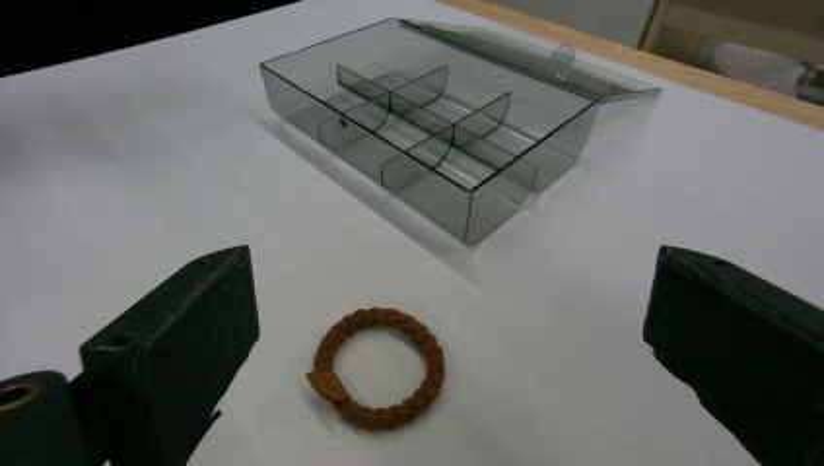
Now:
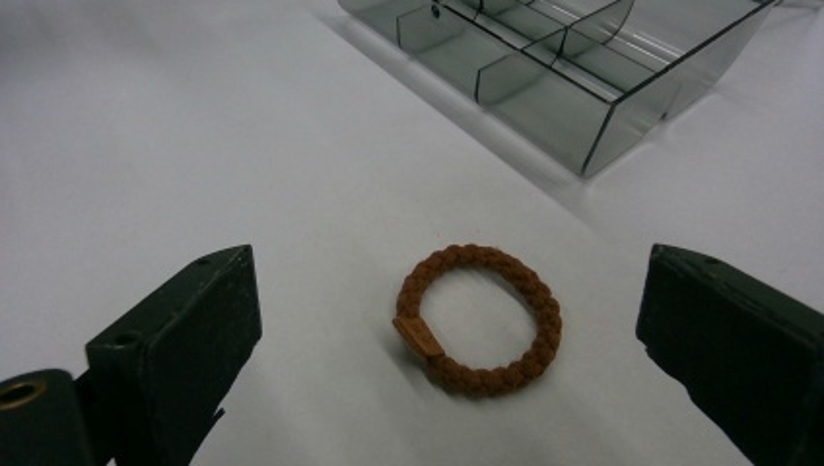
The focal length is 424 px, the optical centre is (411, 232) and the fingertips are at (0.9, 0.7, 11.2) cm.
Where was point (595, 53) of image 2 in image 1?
[477, 144]
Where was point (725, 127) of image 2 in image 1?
[586, 193]
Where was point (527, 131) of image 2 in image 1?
[424, 210]
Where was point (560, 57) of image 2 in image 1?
[453, 146]
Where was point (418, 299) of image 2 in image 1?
[331, 356]
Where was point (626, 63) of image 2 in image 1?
[498, 151]
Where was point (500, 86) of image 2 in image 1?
[399, 177]
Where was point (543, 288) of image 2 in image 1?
[430, 338]
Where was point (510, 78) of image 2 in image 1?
[404, 171]
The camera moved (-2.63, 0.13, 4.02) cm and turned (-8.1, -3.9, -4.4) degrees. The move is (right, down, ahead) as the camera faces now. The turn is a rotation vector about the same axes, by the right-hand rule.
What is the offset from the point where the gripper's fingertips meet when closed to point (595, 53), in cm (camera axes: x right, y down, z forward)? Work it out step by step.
Same point in image 1: (477, 144)
Lens distortion: small
With the camera's turn undone = (477, 144) rotated by (8.1, 3.9, 4.4) degrees = (520, 84)
Parallax in x = 520 - 595 = -75 px
Pixels from centre = 520 - 411 = 109 px
Depth = (focal length * move right - pixels from centre * move ahead) / parallax = (424 * (-2.63) - 109 * 4.02) / (-75) = (-1115.12 - 438.18) / (-75) = -1553.3 / (-75) = 20.7 cm
Right of the camera = (x - centre x) * depth / focal length = (595 - 411) * 20.7 / 424 = 9.0 cm
Down from the camera = (y - centre y) * depth / focal length = (53 - 232) * 20.7 / 424 = -8.7 cm
Offset = (right, down, depth) - fingertips = (9.0, -8.7, 20.7) - (0.9, 0.7, 11.2) = (8.1, -9.4, 9.5) cm
Between the fingers? no
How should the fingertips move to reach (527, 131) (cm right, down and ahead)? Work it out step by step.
Same point in image 1: (424, 210)
Lens distortion: small
With the camera's turn undone = (424, 210) rotated by (8.1, 3.9, 4.4) degrees = (458, 151)
Parallax in x = 458 - 527 = -69 px
Pixels from centre = 458 - 411 = 47 px
Depth = (focal length * move right - pixels from centre * move ahead) / parallax = (424 * (-2.63) - 47 * 4.02) / (-69) = (-1115.12 - 188.94) / (-69) = -1304.06 / (-69) = 18.9 cm
Right of the camera = (x - centre x) * depth / focal length = (527 - 411) * 18.9 / 424 = 5.2 cm
Down from the camera = (y - centre y) * depth / focal length = (131 - 232) * 18.9 / 424 = -4.5 cm
Offset = (right, down, depth) - fingertips = (5.2, -4.5, 18.9) - (0.9, 0.7, 11.2) = (4.3, -5.2, 7.7) cm
Between the fingers? no
